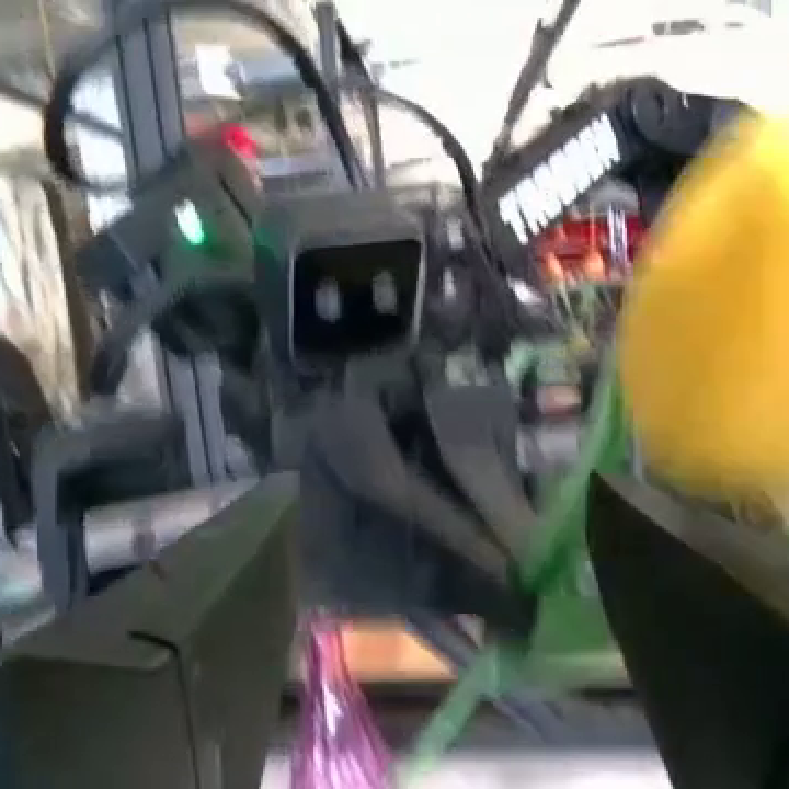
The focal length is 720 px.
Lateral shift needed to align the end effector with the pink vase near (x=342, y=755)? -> 25 mm left
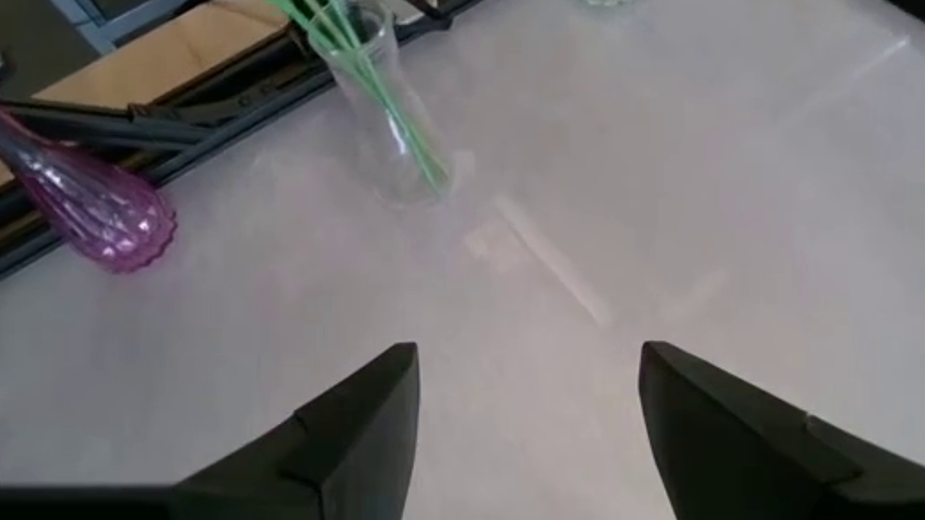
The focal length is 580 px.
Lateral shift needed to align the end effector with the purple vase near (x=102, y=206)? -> 267 mm left
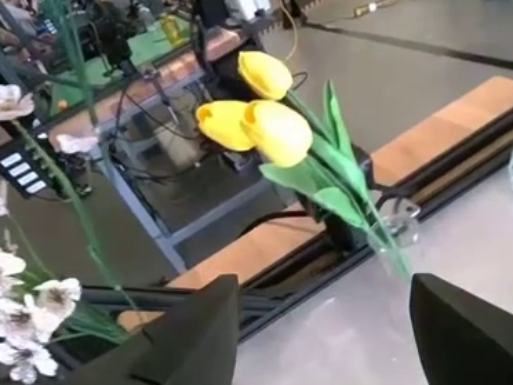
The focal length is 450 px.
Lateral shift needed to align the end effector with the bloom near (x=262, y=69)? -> 28 mm left
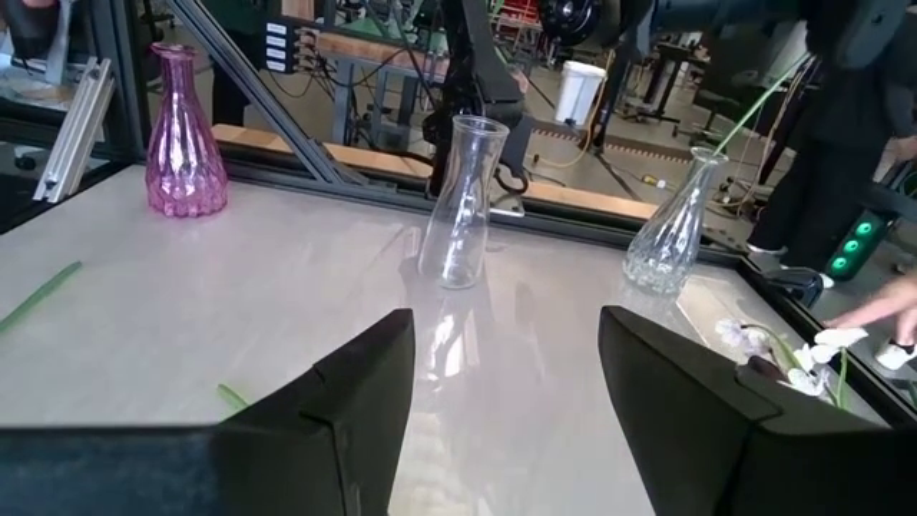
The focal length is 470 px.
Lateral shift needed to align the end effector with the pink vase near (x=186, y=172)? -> 257 mm left
